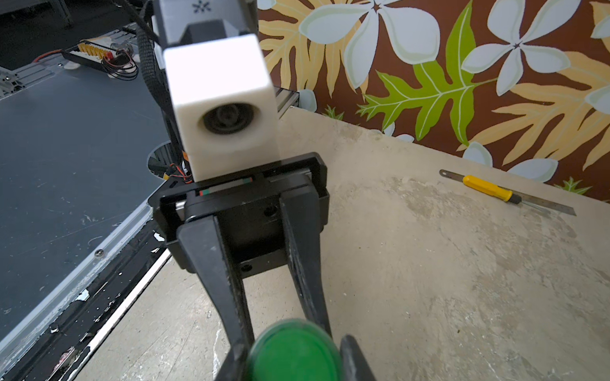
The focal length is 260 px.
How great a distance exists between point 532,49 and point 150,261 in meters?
0.64

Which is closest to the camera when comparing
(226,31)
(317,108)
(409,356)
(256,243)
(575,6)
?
(226,31)

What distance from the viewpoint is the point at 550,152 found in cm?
53.6

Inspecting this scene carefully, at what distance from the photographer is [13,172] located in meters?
0.39

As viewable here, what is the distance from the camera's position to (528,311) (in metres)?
0.34

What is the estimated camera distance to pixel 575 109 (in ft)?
1.58

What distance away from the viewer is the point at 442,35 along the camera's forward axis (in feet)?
1.55

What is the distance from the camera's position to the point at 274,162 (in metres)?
0.16

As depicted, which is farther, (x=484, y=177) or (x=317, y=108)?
(x=317, y=108)

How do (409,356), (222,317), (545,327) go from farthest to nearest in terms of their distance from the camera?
(545,327) → (409,356) → (222,317)

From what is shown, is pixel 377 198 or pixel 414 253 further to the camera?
pixel 377 198

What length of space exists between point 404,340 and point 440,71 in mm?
438

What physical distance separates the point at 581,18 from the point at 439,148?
0.26m

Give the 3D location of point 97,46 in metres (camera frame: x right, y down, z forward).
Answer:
(-0.507, -0.325, 0.621)

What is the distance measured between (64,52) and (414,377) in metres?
0.92

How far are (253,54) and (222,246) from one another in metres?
0.08

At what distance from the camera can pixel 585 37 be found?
42.1 cm

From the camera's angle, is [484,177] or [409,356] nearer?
[409,356]

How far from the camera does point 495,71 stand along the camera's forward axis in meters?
0.48

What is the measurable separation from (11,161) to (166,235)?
47.6cm

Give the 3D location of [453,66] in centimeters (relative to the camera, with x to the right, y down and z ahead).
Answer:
(26.3, -20.5, 49.8)

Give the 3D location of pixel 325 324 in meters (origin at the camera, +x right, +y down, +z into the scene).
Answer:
(0.009, 0.057, 0.118)

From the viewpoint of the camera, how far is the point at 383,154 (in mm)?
523
